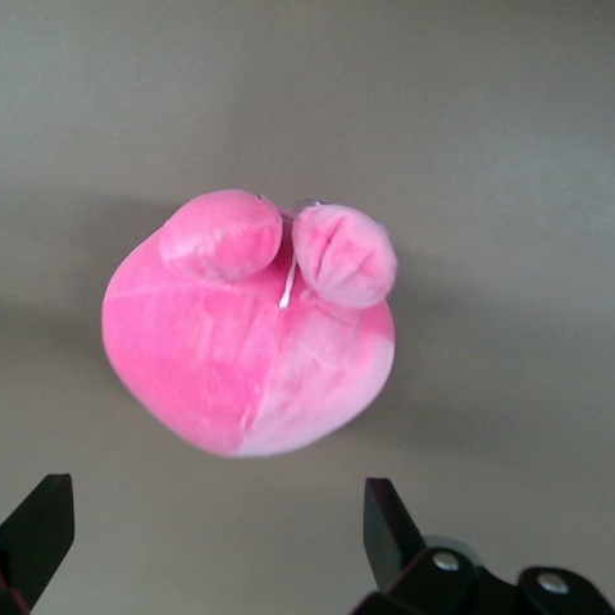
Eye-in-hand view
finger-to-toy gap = 4.0in
